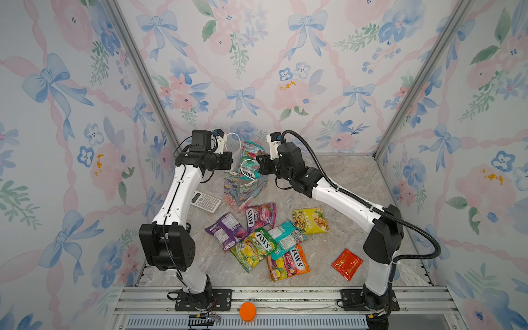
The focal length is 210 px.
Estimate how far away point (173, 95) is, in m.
0.98
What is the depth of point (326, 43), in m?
0.82
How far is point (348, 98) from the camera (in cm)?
99.7
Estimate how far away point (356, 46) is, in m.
0.83
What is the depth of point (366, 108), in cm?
104.0
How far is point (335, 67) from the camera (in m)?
0.89
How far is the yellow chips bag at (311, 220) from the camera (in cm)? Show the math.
Opposite edges: (295, 223), (327, 217)
Actual size: about 15.1 cm
Apparent size = sqrt((327 - 295)^2 + (223 - 217)^2) = 33 px
Distance = focal length * actual size / apparent size = 210 * 15.1 / 33 = 96.1 cm
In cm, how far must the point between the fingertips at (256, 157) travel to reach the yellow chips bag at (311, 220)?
39.7
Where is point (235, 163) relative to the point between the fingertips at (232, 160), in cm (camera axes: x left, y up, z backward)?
-0.7, -1.1, -3.7
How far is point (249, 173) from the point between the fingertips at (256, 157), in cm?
7.5
